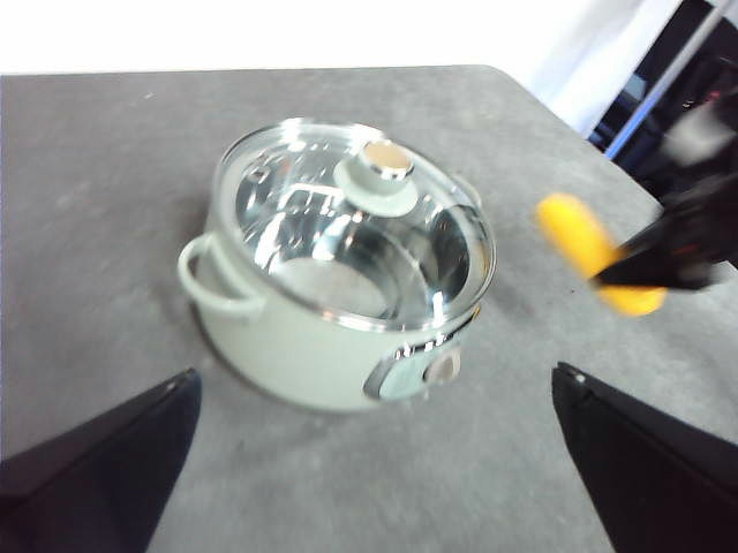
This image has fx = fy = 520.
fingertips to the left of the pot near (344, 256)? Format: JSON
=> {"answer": false}
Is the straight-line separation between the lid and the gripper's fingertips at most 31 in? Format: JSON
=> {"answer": true}
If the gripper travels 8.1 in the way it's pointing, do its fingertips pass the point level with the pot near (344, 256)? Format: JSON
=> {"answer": false}
